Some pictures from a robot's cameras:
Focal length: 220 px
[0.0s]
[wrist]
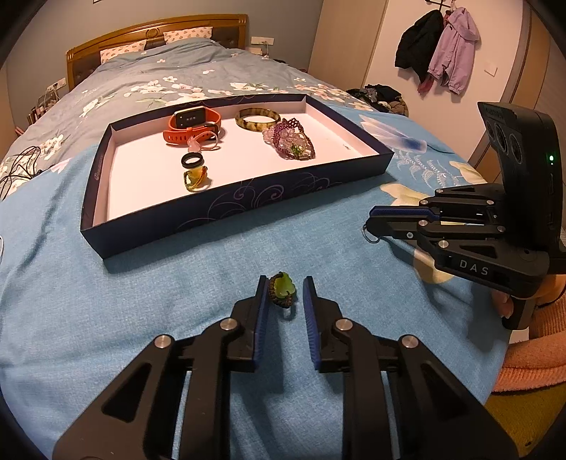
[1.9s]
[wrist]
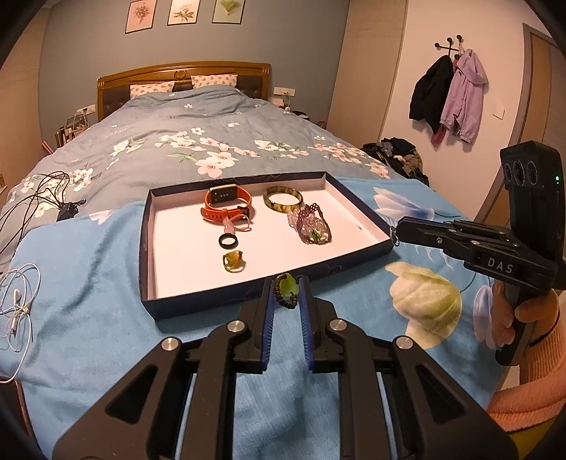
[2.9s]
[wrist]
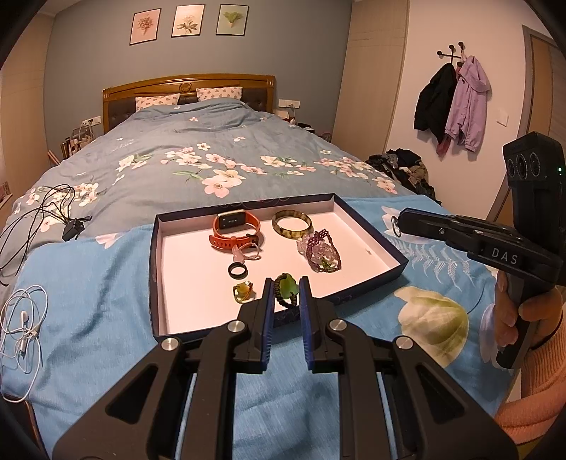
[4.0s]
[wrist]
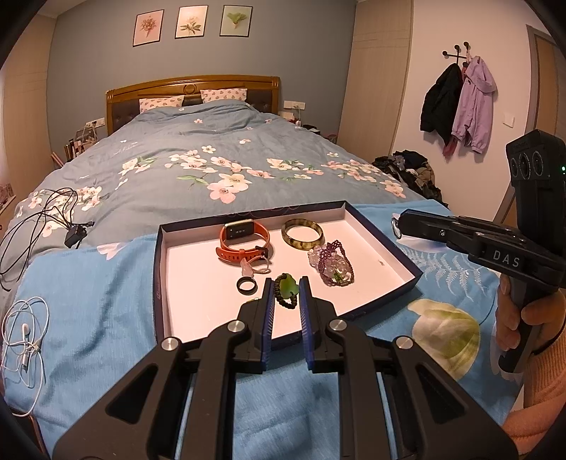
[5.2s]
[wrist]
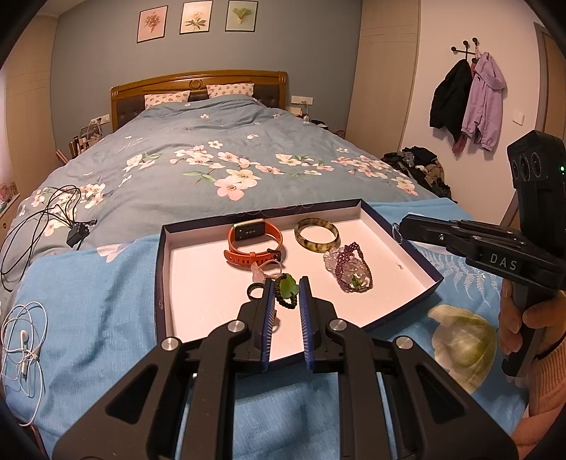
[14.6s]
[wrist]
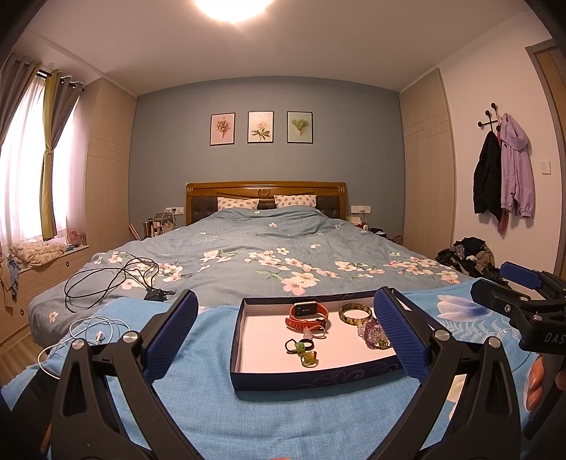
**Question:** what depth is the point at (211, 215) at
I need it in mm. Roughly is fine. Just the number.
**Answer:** 2283

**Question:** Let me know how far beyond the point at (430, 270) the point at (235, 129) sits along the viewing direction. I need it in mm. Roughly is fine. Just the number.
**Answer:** 1518

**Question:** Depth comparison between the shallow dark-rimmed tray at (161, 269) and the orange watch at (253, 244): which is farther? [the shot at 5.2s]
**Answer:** orange watch

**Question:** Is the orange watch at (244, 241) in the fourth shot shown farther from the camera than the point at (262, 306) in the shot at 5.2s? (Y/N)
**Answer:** Y

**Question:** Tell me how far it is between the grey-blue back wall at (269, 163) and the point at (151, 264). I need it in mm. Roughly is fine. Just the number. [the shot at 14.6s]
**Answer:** 1823

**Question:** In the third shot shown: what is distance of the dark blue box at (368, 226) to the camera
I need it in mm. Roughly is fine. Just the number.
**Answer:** 320

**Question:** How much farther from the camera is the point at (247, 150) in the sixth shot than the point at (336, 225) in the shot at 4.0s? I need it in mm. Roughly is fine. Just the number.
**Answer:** 1998

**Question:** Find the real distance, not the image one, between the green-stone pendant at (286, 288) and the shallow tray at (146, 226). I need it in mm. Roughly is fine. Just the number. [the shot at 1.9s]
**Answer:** 191

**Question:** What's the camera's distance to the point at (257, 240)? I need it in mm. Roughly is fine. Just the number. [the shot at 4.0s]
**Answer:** 302

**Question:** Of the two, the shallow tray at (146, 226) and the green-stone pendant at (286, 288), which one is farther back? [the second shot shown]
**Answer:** shallow tray

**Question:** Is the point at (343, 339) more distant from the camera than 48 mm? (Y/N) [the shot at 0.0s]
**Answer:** Y

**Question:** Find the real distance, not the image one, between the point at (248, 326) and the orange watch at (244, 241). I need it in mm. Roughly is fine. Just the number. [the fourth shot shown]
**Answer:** 222

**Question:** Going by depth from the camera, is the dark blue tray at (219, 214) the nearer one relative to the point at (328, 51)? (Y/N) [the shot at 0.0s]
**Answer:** Y

